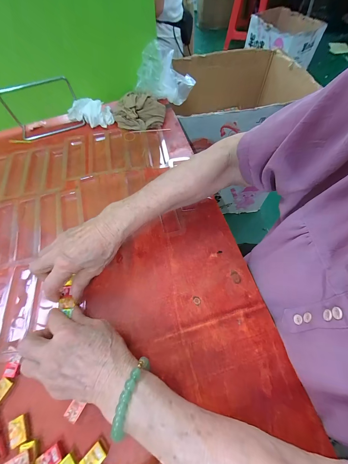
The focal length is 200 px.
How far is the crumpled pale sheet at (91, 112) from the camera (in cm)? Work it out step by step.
Endpoints: (69, 108), (113, 123)
Physical size: about 11.1 cm
Size in pixels = sqrt((113 - 69)^2 + (123 - 108)^2) = 46 px
Distance = focal length * physical size / size in pixels = 200 * 11.1 / 46 = 48.3 cm
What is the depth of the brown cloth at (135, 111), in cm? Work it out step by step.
Endpoints: (112, 111), (165, 111)
Physical size: about 12.8 cm
Size in pixels = 165 - 112 = 53 px
Distance = focal length * physical size / size in pixels = 200 * 12.8 / 53 = 48.3 cm
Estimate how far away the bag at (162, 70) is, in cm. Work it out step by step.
Endpoints: (140, 63), (195, 83)
Physical size: about 14.6 cm
Size in pixels = sqrt((195 - 140)^2 + (83 - 63)^2) = 59 px
Distance = focal length * physical size / size in pixels = 200 * 14.6 / 59 = 49.5 cm
